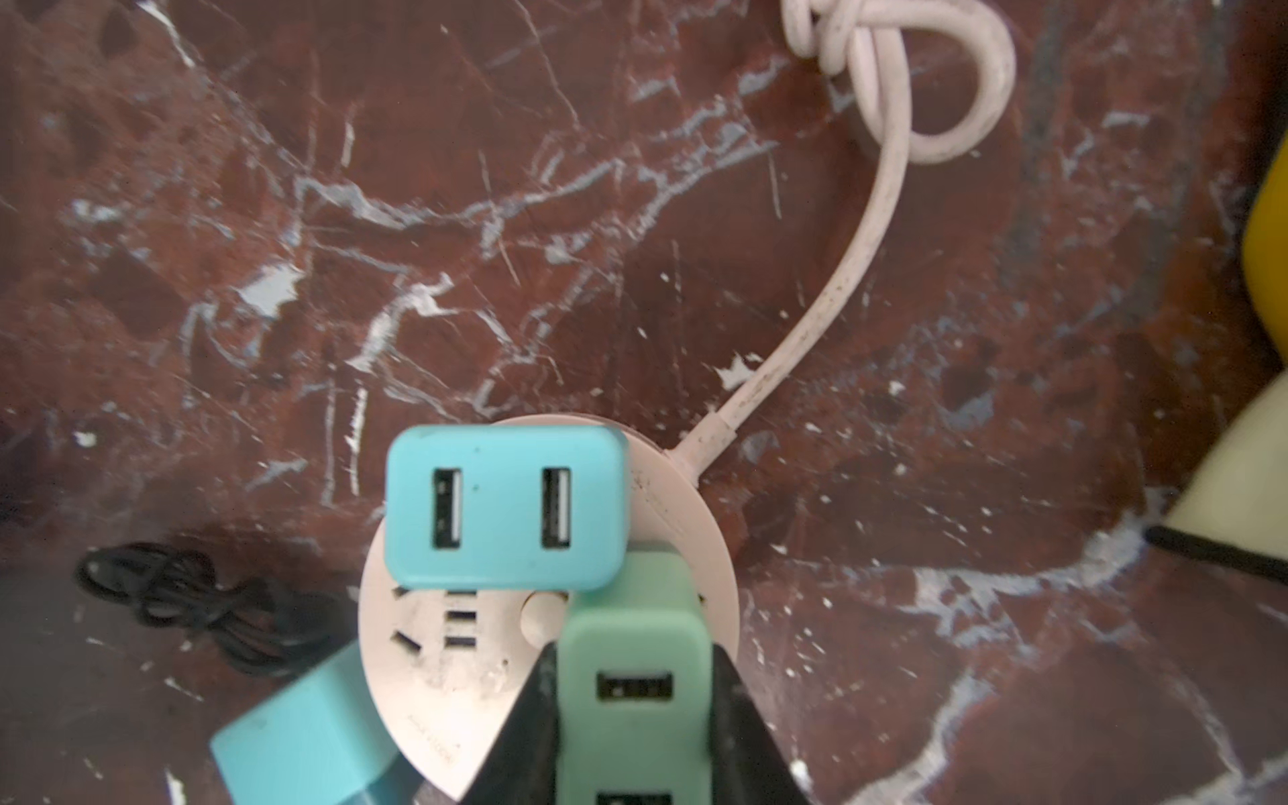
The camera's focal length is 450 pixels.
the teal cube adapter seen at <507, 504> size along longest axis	4.1 centimetres
